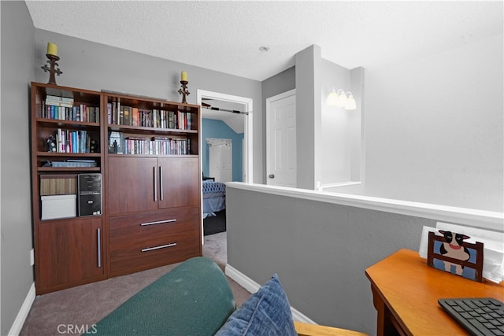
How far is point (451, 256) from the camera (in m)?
0.735
